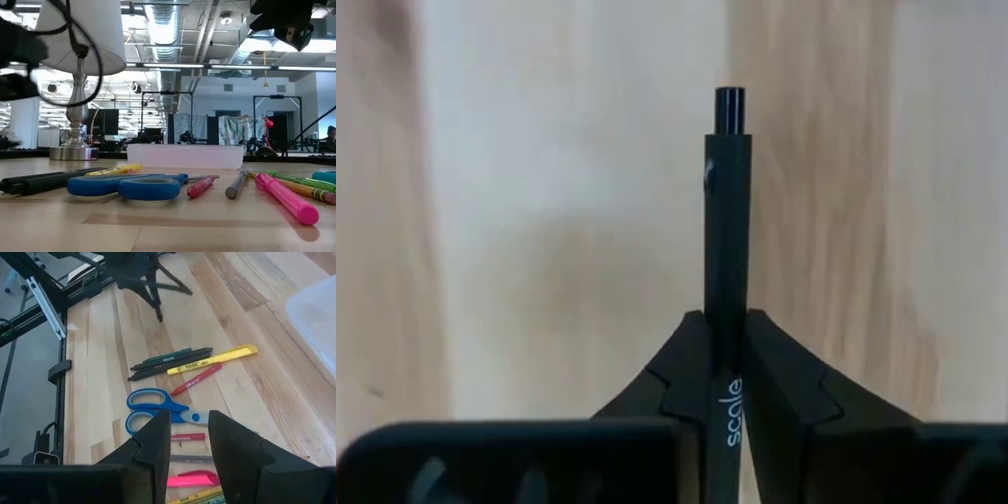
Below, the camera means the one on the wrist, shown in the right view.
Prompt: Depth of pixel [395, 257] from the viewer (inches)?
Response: 5.6 in, roughly.

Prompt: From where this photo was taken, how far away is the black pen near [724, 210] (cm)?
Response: The camera is 9.1 cm from the black pen near [724, 210].

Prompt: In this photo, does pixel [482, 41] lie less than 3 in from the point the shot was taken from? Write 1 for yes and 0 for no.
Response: 0

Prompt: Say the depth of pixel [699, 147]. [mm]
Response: Pixel [699, 147] sits about 132 mm away.

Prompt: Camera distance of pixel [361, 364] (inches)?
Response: About 5.9 in.

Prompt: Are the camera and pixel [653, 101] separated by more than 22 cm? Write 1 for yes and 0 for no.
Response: 0

